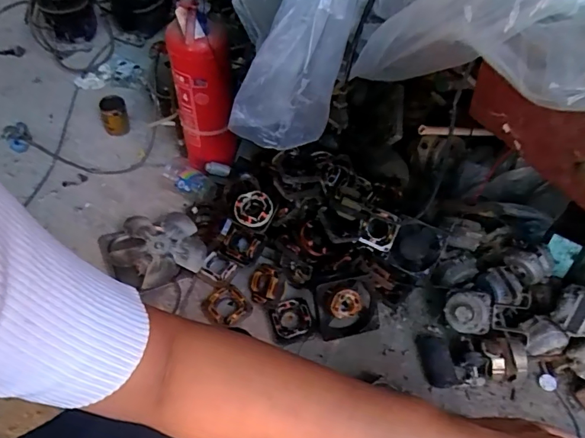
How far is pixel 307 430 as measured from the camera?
305 mm

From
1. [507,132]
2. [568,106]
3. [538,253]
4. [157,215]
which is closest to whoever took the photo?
[568,106]

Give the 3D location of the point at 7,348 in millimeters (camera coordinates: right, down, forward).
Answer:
(-143, 65, 231)

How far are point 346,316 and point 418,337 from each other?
16.0 centimetres

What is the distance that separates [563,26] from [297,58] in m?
0.310

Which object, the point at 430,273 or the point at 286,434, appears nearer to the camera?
the point at 286,434

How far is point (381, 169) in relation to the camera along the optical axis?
112.2 centimetres

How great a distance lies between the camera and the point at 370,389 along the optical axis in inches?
12.59

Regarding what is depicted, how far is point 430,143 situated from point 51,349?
99.4cm

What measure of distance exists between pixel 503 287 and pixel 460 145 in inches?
15.00

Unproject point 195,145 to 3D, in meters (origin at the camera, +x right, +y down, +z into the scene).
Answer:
(-0.232, -0.176, 1.100)

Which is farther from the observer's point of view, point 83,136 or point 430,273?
point 83,136

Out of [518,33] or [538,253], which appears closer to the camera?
[518,33]

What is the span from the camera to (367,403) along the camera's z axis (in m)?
0.303

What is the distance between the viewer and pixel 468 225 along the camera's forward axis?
0.990 metres

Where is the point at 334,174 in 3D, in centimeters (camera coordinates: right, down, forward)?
(9.1, -9.7, 99.4)

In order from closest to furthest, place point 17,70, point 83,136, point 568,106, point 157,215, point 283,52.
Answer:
point 568,106, point 283,52, point 157,215, point 83,136, point 17,70

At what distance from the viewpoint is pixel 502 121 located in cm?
48.9

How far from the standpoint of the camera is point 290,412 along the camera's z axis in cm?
30.7

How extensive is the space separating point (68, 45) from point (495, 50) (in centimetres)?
135.3

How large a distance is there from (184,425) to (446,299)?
28.96 inches

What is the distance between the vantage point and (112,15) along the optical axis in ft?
4.713

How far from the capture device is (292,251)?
3.067 ft
